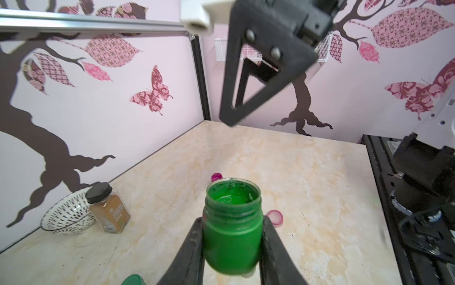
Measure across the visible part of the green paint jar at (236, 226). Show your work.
Actual size ~ 3.0 cm
Opposite edges: (202, 224), (262, 228)
Apparent size = sqrt((262 - 202)**2 + (228 - 224)**2) = 60 px
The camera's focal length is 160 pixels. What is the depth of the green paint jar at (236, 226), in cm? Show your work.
Distance = focal length * actual size / apparent size = 160 * 3.0 / 60 = 8.0 cm
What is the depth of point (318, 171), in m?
0.473
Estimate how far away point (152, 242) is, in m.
0.334
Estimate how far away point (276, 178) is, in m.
0.462
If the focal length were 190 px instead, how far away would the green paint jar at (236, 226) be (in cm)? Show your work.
Distance = focal length * actual size / apparent size = 190 * 3.0 / 60 = 9.5 cm
